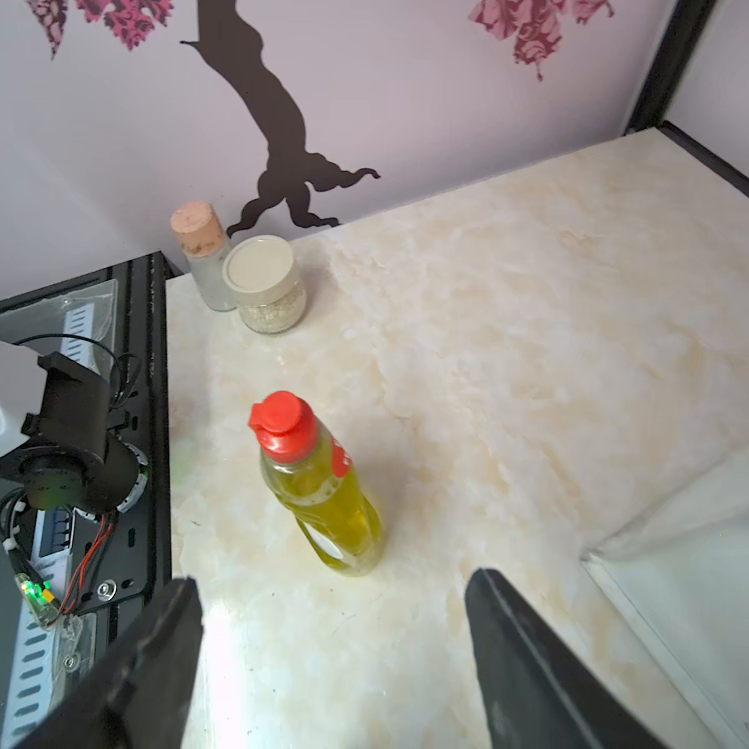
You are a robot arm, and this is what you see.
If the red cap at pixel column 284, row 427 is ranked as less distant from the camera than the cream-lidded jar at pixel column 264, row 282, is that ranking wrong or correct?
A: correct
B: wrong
A
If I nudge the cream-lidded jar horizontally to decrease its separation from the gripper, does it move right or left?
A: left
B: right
B
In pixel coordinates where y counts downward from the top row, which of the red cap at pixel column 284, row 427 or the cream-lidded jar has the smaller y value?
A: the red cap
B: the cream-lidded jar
B
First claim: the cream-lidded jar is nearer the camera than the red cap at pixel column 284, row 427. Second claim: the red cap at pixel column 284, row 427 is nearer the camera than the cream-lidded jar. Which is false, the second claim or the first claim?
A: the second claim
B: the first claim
B
